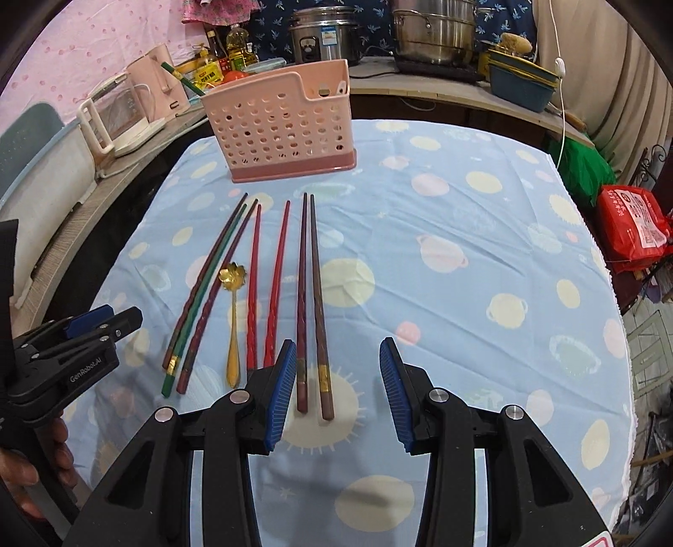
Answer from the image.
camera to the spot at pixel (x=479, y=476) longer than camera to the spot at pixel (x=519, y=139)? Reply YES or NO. NO
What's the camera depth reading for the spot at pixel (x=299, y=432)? roughly 15.8 cm
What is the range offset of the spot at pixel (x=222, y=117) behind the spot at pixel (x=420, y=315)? roughly 5.8 cm
